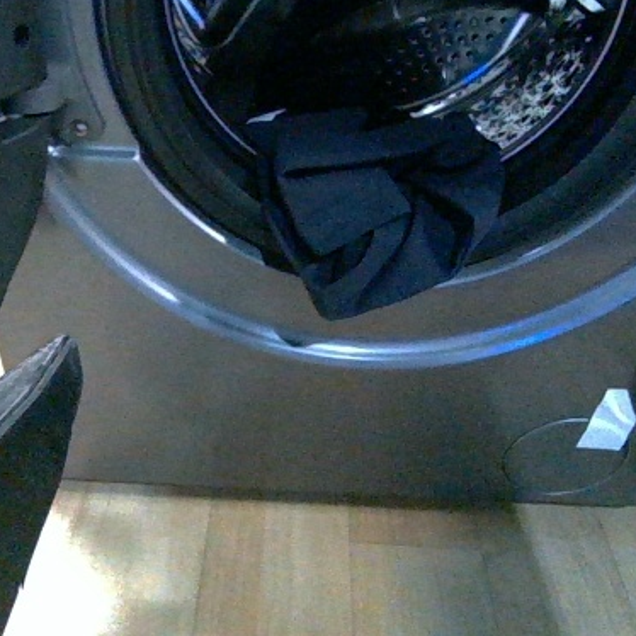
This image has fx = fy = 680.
Please find the distance between the clothes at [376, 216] and the gripper's fingertips.
a. 377 mm b. 556 mm
-> a.
